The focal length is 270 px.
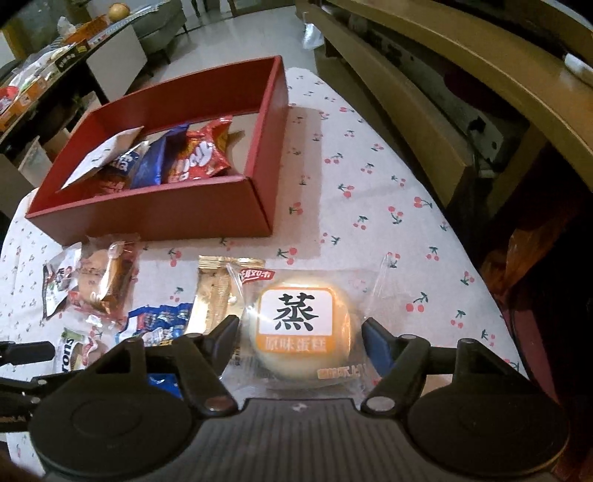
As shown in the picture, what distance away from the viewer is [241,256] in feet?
0.686

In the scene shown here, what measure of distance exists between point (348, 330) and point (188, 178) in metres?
0.204

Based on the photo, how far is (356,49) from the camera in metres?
0.310

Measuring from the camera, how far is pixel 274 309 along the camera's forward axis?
115mm

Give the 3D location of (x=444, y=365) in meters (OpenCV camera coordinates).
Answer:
(0.049, 0.035, 0.078)

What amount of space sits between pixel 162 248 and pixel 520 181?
0.309 metres

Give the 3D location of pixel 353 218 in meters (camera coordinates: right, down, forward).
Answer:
(0.043, -0.032, 0.213)

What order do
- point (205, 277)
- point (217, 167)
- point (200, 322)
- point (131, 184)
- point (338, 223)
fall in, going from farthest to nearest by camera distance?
point (131, 184), point (217, 167), point (338, 223), point (205, 277), point (200, 322)

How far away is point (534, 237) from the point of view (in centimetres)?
17.8

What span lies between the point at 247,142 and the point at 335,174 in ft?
0.335

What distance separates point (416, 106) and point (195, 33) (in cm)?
227.1

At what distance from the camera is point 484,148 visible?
0.644ft

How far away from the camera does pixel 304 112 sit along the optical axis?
0.282 metres

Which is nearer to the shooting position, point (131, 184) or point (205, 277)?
point (205, 277)

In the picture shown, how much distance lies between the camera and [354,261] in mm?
196

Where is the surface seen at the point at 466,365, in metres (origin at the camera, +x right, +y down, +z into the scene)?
(0.050, 0.032, 0.067)

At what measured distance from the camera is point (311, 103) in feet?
0.956

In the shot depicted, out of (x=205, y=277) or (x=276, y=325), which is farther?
(x=205, y=277)

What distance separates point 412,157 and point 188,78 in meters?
0.271

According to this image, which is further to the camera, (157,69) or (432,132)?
(157,69)

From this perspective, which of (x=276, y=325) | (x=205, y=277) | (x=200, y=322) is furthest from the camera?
(x=205, y=277)

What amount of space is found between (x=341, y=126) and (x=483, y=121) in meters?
0.146

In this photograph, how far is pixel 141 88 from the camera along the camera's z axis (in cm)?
107.9
